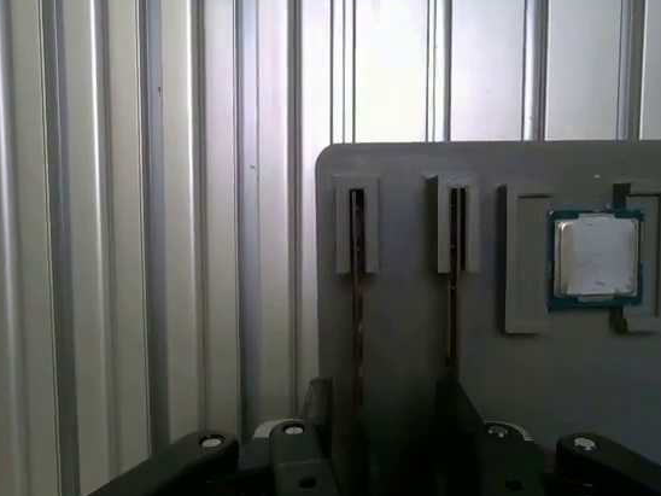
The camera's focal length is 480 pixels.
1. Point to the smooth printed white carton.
I can't find the smooth printed white carton in this picture.
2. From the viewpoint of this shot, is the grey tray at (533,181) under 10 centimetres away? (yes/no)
no
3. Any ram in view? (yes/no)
yes
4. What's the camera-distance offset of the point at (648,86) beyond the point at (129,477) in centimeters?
Roughly 9.6 centimetres farther from the camera.
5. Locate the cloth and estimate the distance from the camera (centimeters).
I don't see the cloth anywhere in the frame.
